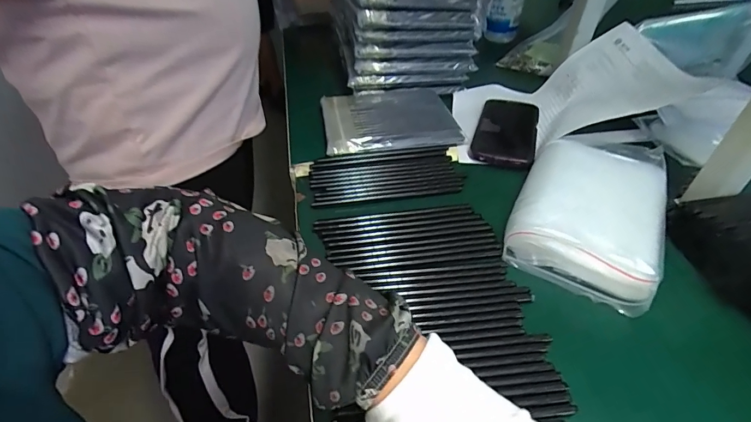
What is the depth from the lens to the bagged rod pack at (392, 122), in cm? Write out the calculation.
Opposite edges: (325, 134), (457, 123)
Physical size across the view ~ 18.7 cm
Size in the image = sqrt((457 - 325)**2 + (134 - 123)**2) = 132 px
Focal length ~ 400 px
Depth = focal length * physical size / size in the image = 400 * 18.7 / 132 = 56.7 cm
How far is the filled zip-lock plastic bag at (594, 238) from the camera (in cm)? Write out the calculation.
Opposite edges: (628, 144), (628, 317)
Physical size across the view ~ 18.7 cm
Size in the image = 317 - 144 = 173 px
Depth = focal length * physical size / size in the image = 400 * 18.7 / 173 = 43.2 cm
